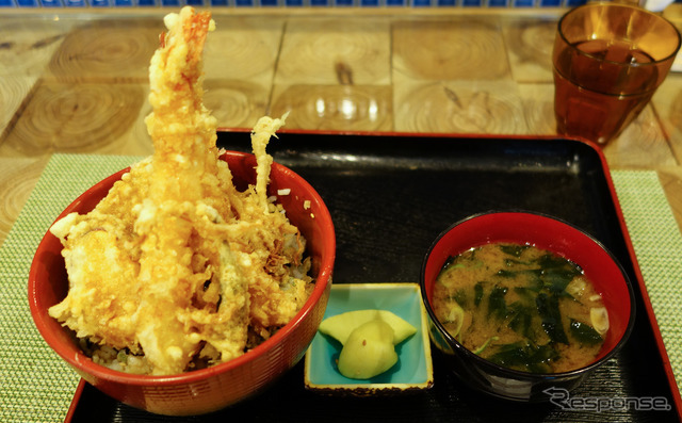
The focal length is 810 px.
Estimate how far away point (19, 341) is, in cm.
48.5
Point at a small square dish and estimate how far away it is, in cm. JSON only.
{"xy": [406, 351], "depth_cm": 46.3}
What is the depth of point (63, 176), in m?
0.60
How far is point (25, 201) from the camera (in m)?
0.59
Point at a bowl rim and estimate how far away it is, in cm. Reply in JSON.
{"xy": [211, 370], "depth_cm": 36.7}
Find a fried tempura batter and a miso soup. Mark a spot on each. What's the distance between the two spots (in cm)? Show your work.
Fried tempura batter: pixel (183, 234), depth ≈ 38.4 cm
Miso soup: pixel (520, 307), depth ≈ 46.0 cm
Offset across the image ≈ 18.1 cm
Depth offset = 46.0 - 38.4 = 7.6 cm
Total distance = √(offset across the image² + depth offset²) = √(18.1² + 7.6²) = 19.6 cm
